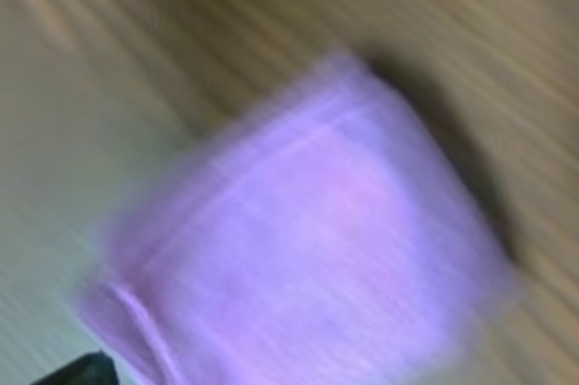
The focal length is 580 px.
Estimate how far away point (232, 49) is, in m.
0.27
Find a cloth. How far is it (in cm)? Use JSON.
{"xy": [307, 265], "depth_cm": 21.5}
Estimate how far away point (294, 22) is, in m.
0.27
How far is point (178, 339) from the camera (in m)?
0.22
